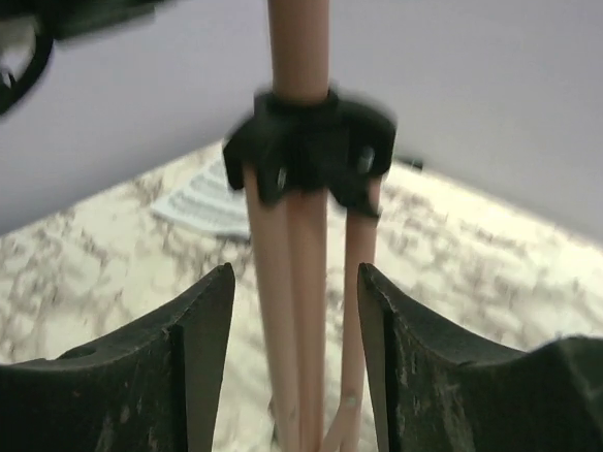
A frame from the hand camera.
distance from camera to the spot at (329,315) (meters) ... 0.469
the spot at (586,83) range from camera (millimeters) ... 466
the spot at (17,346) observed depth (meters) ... 0.466
